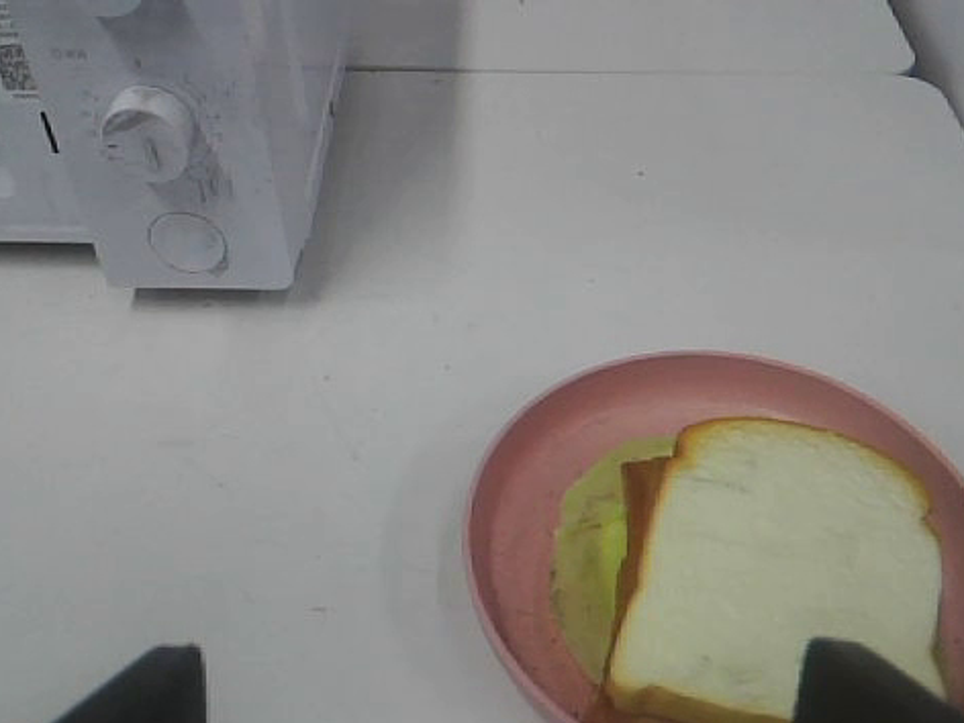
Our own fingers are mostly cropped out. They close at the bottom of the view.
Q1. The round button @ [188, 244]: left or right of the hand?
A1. left

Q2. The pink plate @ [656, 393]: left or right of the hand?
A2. right

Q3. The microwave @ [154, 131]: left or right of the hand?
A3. left

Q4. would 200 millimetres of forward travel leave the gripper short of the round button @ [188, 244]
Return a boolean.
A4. true

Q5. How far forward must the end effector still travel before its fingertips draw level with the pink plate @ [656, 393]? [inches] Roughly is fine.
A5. 13 inches

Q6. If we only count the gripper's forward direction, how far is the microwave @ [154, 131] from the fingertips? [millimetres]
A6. 349 millimetres

